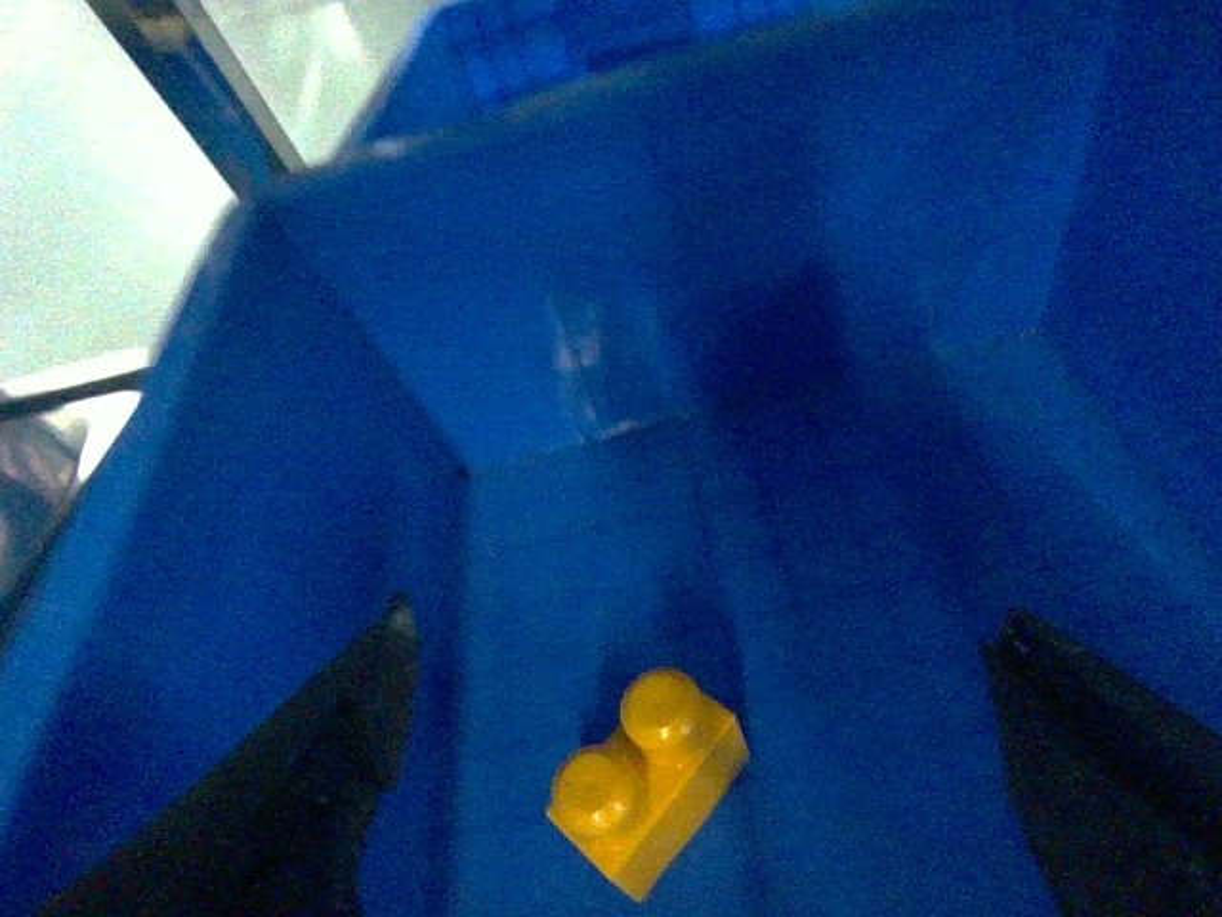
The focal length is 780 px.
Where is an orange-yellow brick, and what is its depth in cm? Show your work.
Position in the image: (648, 780)
Opposite edges: (584, 857), (715, 700)
Apparent span = sqrt((715 - 584)^2 + (857 - 700)^2) = 204 px
Real span ≈ 6.4 cm
Depth = focal length * real span / apparent span = 780 * 6.4 / 204 = 24.5 cm
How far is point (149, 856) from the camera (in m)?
0.06
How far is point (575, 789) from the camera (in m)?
0.24
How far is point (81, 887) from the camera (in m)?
0.06
